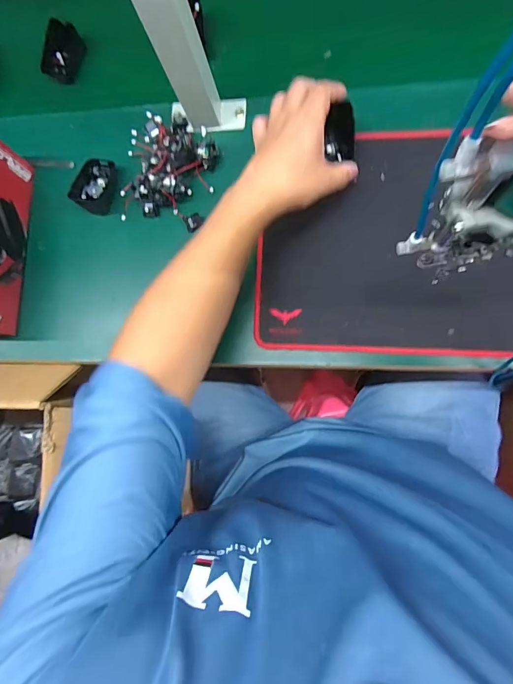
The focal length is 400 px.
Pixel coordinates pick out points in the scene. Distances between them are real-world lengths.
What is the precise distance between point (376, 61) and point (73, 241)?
459 millimetres

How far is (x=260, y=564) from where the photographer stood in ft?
0.86

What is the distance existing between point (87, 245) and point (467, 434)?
0.58 metres

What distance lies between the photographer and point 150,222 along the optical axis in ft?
1.71

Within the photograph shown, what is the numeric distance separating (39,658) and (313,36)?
0.65 metres

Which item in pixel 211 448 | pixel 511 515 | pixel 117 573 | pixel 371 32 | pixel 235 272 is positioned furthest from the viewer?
pixel 211 448

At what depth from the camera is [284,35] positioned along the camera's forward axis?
50.1cm

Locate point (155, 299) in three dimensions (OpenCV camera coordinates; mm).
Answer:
(-95, -39, 370)

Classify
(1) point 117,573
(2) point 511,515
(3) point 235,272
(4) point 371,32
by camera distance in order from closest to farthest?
1. (1) point 117,573
2. (2) point 511,515
3. (3) point 235,272
4. (4) point 371,32

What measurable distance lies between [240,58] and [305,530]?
0.55 metres

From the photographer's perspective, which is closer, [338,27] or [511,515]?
[511,515]

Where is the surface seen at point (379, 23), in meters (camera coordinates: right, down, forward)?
(0.151, -0.391, 0.486)

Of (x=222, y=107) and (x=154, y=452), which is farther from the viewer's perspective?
(x=222, y=107)

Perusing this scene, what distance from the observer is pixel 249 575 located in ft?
0.83

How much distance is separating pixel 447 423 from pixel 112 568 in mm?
462

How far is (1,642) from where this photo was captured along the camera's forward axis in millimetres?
204

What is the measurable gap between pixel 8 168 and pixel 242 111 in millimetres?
307

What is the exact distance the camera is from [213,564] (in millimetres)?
261

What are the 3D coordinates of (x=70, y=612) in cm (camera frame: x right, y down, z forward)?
(-10.0, 14.5, 21.2)

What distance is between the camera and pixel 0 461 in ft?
2.51

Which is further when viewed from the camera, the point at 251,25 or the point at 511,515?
the point at 251,25

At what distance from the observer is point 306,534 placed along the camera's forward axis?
28.3 centimetres

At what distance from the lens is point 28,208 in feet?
1.77
